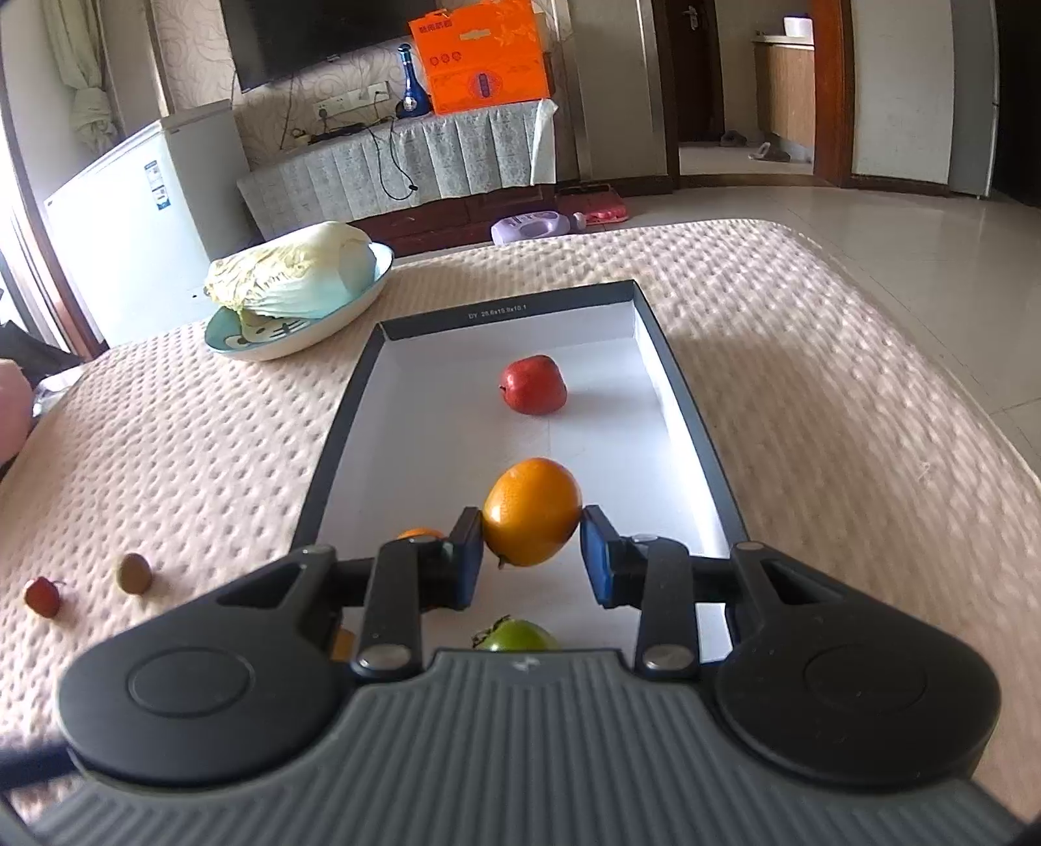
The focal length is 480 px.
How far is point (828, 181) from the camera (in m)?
2.009
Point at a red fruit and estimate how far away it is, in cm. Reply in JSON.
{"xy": [533, 386], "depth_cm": 25.4}
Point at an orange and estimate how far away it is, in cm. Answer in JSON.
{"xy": [533, 509], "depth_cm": 13.2}
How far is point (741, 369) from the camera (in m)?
0.280
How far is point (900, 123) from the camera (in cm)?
165.3
